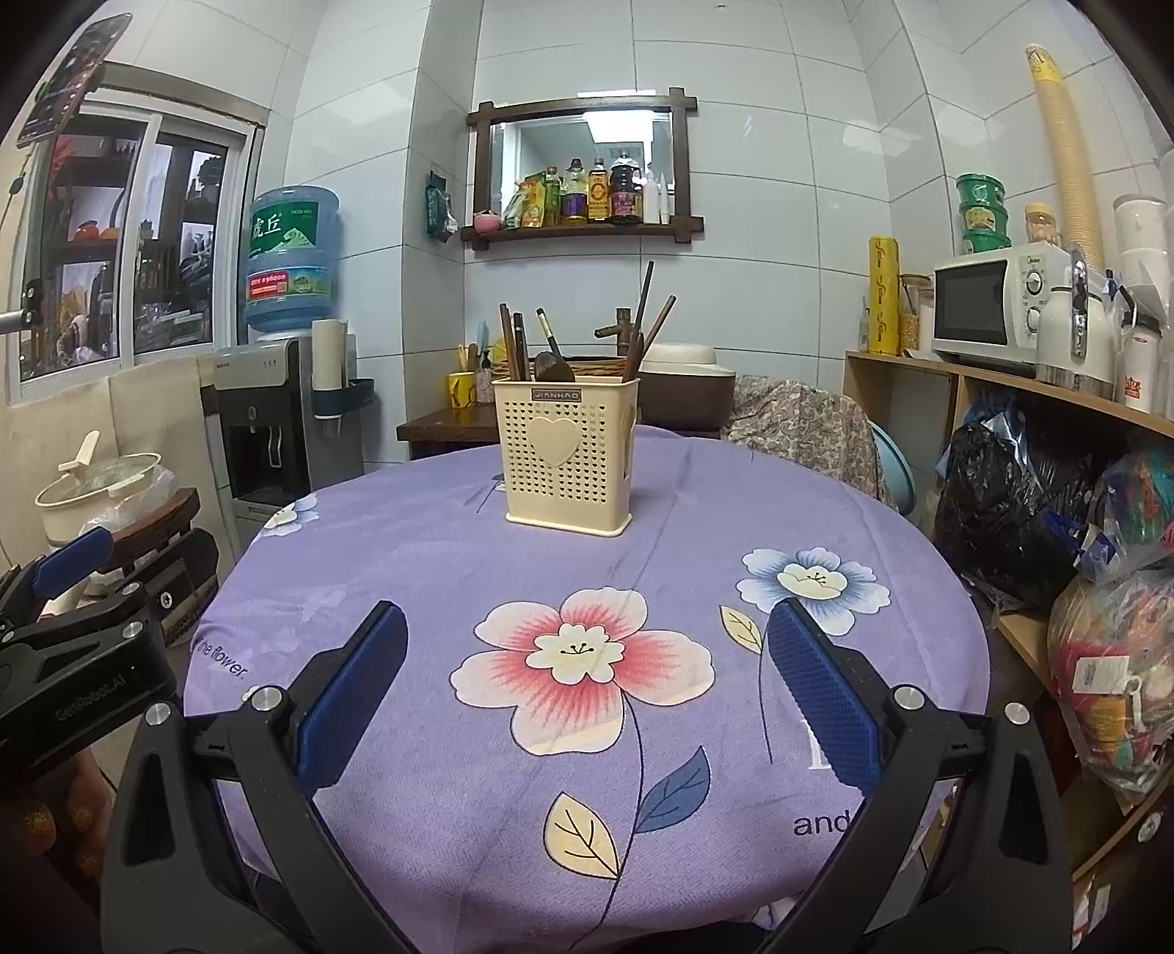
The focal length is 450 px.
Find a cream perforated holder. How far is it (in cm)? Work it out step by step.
Pixel: (564, 435)
Edges: (502, 457), (631, 457)
Apparent size = 631 - 502 = 129 px
Real size ≈ 13.5 cm
Depth = focal length × real size / apparent size = 450 × 13.5 / 129 = 47.1 cm
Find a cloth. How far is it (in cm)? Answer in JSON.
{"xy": [527, 796], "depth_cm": 17.4}
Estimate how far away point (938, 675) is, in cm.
21.4
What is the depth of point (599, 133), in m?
1.19
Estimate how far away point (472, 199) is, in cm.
129.1
